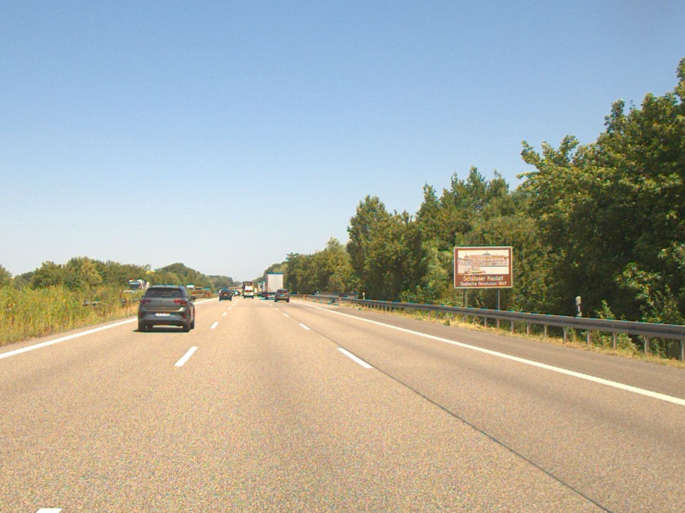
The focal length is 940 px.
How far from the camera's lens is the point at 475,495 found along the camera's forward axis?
7.09m

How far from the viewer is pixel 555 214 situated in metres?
40.1

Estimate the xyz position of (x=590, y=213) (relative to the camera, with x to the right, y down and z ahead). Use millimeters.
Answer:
(9359, -1552, 36382)

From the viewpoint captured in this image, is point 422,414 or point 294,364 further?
point 294,364

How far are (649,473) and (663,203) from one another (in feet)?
86.8

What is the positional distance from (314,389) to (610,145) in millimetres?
25645

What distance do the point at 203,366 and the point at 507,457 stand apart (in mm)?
10058

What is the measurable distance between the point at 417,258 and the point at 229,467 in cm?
6814

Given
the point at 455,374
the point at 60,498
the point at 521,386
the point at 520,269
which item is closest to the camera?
the point at 60,498

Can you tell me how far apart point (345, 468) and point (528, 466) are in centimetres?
162

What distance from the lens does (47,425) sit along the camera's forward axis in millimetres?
10009

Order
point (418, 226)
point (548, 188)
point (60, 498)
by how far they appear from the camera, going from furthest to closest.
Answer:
point (418, 226) > point (548, 188) > point (60, 498)

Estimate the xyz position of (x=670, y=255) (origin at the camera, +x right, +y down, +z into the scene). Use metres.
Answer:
(10.96, -0.02, 32.33)

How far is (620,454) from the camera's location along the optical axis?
9029 mm

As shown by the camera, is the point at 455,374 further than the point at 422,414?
Yes

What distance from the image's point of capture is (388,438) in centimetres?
953

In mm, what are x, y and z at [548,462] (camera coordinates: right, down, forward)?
(1834, 1759, 8512)

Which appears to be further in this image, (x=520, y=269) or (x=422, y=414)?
(x=520, y=269)

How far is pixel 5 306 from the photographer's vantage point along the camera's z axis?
26979 mm

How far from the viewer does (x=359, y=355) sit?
842 inches

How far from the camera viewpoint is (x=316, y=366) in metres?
18.3

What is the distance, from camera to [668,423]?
36.6ft

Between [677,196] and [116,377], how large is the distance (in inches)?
934
